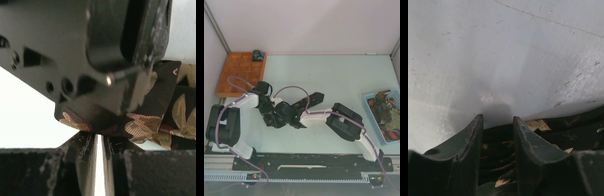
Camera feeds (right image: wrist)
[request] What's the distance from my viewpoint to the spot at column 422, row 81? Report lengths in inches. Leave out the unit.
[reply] 4.9
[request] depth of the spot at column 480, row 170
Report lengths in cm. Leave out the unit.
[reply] 16.8
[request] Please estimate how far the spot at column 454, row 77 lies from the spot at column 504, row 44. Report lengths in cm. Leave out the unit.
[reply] 4.3
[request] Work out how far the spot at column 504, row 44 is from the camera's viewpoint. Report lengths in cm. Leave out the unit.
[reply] 11.9
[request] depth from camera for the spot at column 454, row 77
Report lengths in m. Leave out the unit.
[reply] 0.127
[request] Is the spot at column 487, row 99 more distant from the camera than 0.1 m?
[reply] yep
